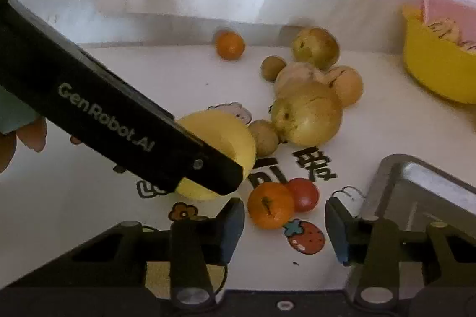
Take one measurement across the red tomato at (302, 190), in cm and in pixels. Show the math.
True size ≈ 2.3 cm
Opposite edges: (298, 178), (310, 210)
Apparent size = √((310 - 298)² + (210 - 178)²) = 34 px
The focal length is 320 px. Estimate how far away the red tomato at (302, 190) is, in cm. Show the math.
Distance = focal length × true size / apparent size = 320 × 2.3 / 34 = 21.6 cm
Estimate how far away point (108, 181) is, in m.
0.183
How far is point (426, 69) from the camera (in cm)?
41.9
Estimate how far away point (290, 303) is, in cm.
5.4
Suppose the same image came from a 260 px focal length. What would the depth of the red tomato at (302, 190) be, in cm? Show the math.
Distance = focal length × true size / apparent size = 260 × 2.3 / 34 = 17.6 cm
